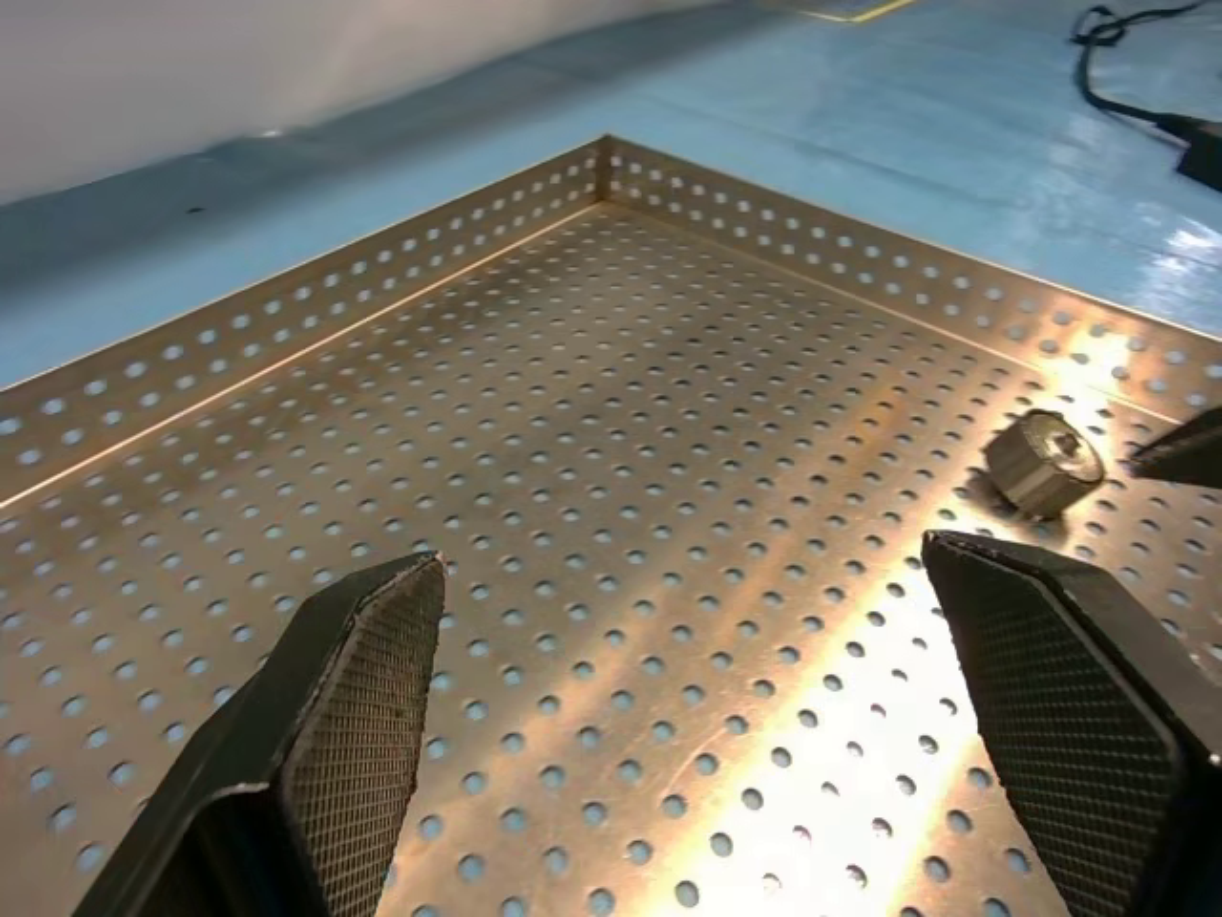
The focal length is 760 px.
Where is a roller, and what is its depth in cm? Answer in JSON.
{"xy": [1043, 461], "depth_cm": 27.1}
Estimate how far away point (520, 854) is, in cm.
19.3
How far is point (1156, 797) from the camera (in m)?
0.061
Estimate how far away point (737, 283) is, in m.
0.406
